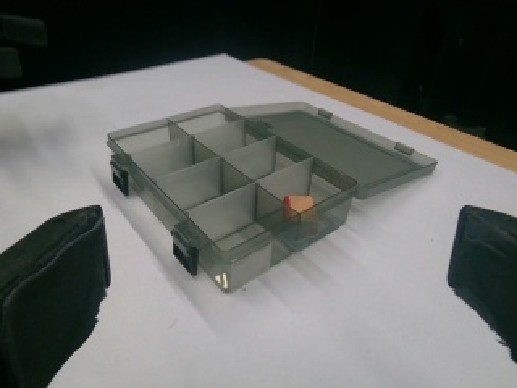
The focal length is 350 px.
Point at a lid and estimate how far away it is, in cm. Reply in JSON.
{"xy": [378, 160], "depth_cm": 37.1}
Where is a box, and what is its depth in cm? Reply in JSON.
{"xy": [214, 164], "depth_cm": 29.9}
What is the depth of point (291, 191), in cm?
30.7
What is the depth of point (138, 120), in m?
0.452
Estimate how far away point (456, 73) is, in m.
1.255
